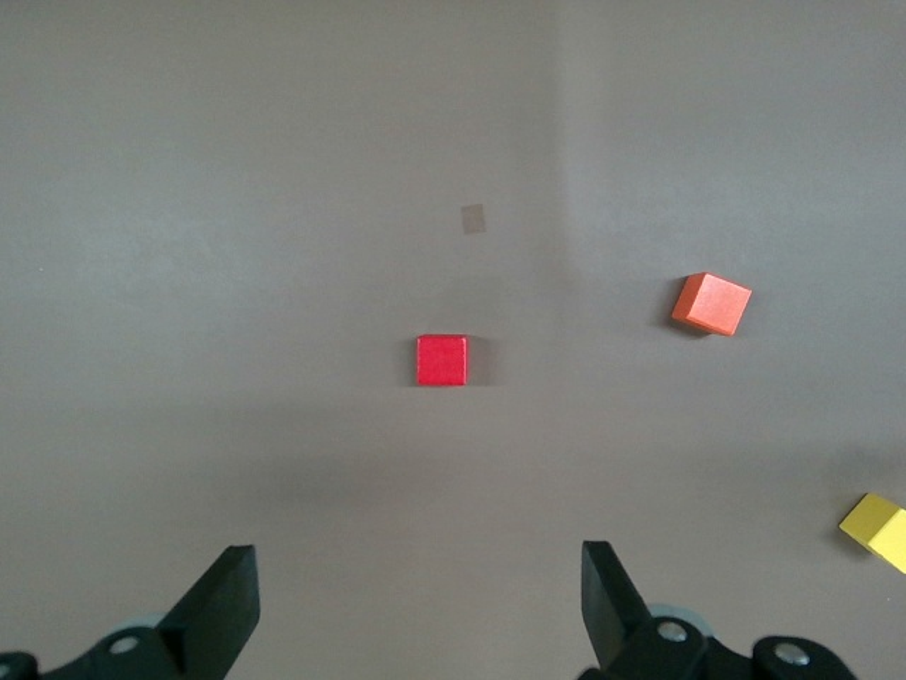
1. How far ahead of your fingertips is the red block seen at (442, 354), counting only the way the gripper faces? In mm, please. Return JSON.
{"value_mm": 390}
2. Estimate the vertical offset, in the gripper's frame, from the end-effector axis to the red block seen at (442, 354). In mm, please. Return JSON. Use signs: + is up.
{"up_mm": 19}
